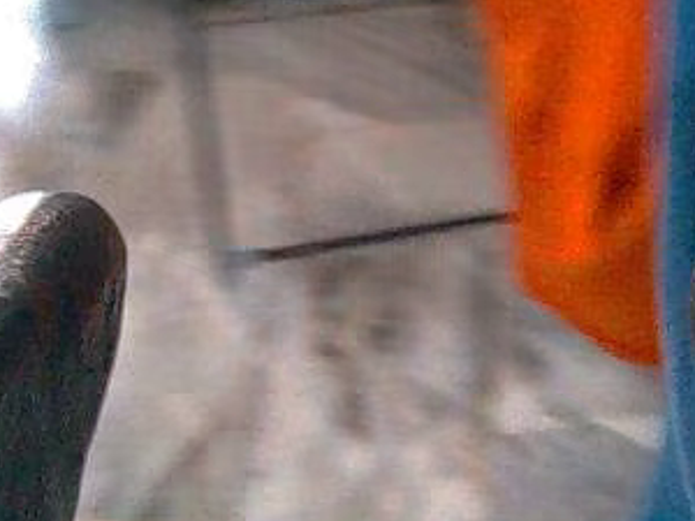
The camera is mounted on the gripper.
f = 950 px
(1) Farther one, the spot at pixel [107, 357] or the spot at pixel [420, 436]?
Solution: spot at pixel [420, 436]
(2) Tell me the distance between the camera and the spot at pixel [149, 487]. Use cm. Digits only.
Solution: 96.9
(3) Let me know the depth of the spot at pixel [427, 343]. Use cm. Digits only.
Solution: 108.4
